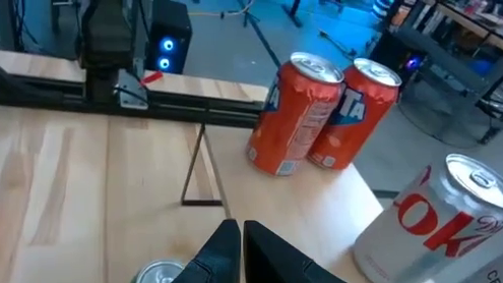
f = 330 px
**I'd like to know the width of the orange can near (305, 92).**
6.2 centimeters

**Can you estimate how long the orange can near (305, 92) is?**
12.7 centimeters

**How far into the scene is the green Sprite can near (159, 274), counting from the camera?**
28.0 centimeters

